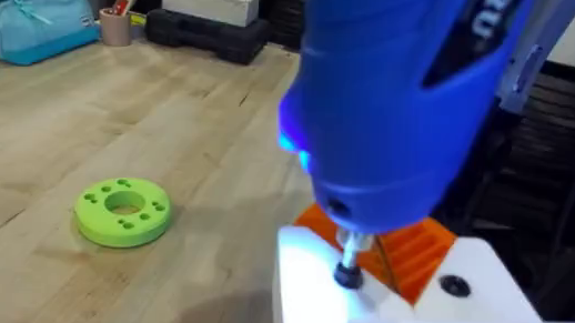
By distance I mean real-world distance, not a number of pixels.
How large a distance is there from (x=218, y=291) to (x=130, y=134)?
10.85 inches

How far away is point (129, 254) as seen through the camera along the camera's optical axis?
0.349m

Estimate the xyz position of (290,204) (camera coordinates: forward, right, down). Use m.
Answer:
(0.465, 0.003, 0.050)

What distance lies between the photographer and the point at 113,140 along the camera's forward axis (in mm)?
498

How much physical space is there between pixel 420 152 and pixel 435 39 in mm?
32

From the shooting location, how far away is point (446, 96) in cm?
11.5

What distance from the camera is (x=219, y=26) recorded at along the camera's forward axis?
2.656 feet

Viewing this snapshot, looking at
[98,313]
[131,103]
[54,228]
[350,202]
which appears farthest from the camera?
[131,103]

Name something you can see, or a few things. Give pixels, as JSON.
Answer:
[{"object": "white holder", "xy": [395, 318]}]

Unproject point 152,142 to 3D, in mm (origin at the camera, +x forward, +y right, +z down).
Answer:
(515, -175, -24)

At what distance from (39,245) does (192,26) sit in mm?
587

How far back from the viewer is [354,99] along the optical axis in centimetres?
11.4

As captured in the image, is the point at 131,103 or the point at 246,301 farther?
the point at 131,103

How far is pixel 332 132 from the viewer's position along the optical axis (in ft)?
0.399

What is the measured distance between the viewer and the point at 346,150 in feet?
0.402

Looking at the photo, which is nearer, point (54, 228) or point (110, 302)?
point (110, 302)

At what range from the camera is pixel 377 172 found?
0.410ft

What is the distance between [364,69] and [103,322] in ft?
0.915
